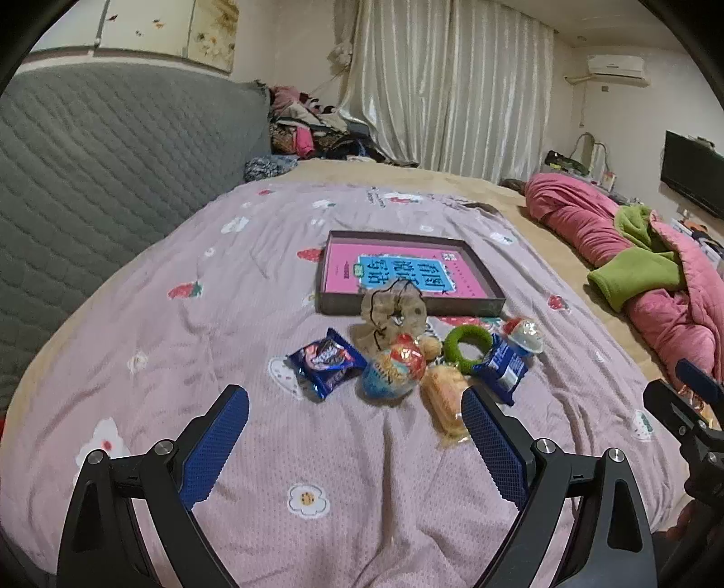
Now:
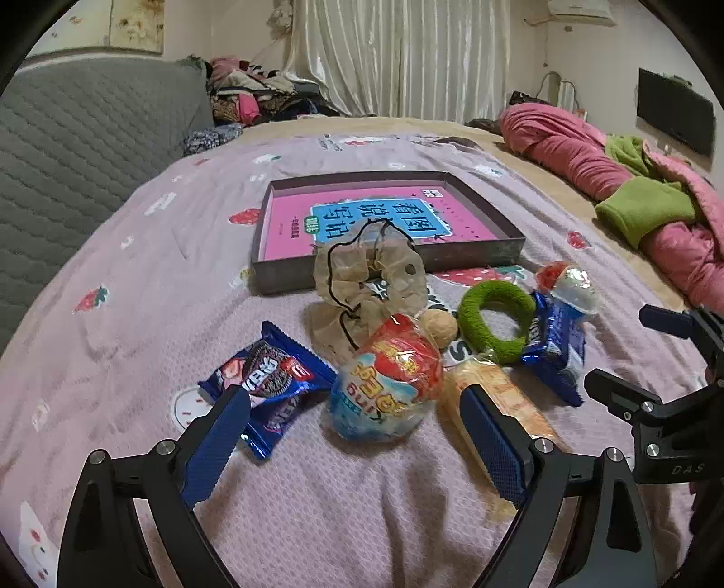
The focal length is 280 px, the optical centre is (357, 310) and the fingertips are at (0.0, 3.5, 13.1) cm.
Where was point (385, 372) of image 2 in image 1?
[395, 358]
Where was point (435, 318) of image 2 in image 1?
[428, 341]
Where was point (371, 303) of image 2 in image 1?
[392, 327]
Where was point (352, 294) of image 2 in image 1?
[382, 321]
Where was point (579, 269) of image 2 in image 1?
[534, 323]
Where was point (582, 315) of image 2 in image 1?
[528, 353]
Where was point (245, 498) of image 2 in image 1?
[307, 418]
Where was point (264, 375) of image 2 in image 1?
[329, 355]
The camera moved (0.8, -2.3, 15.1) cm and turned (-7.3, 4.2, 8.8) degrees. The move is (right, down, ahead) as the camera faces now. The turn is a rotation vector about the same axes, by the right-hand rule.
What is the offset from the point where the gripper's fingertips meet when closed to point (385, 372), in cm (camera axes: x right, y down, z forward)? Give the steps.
Same point in image 1: (395, 358)
Lens distortion: small
With the camera's turn undone = (395, 358) rotated by (7.3, -4.2, -8.8) degrees = (378, 317)
Shift in y = 317 - 372 = -55 px
Pixels from centre = 317 - 310 = 7 px
Depth = (focal length * move down - pixels from centre * move ahead) / shift = (280 * (-2.3) - 7 * 15.1) / (-55) = (-644 - 105.7) / (-55) = -749.7 / (-55) = 13.6 cm
Right of the camera = (x - centre x) * depth / focal length = (385 - 357) * 13.6 / 280 = 1.4 cm
Down from the camera = (y - centre y) * depth / focal length = (372 - 310) * 13.6 / 280 = 3.0 cm
From the fingertips = (right, down, depth) - fingertips = (1.4, 3.0, 13.6) - (0.0, 3.5, 13.1) = (1.4, -0.5, 0.5) cm
Would the fingertips close on that exact spot? maybe
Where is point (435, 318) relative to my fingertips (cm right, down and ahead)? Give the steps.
Same point in image 1: (428, 341)
Lens distortion: small
With the camera's turn undone = (428, 341) rotated by (7.3, -4.2, -8.8) degrees = (407, 296)
Shift in x = 407 - 435 = -28 px
Pixels from centre = 407 - 357 = 50 px
Depth = (focal length * move right - pixels from centre * move ahead) / shift = (280 * 0.8 - 50 * 15.1) / (-28) = (224 - 755) / (-28) = -531 / (-28) = 19.0 cm
Right of the camera = (x - centre x) * depth / focal length = (435 - 357) * 19.0 / 280 = 5.3 cm
Down from the camera = (y - centre y) * depth / focal length = (318 - 310) * 19.0 / 280 = 0.5 cm
From the fingertips = (right, down, depth) - fingertips = (5.3, 0.5, 19.0) - (0.0, 3.5, 13.1) = (5.3, -3.0, 5.9) cm
Would the fingertips close on that exact spot? no
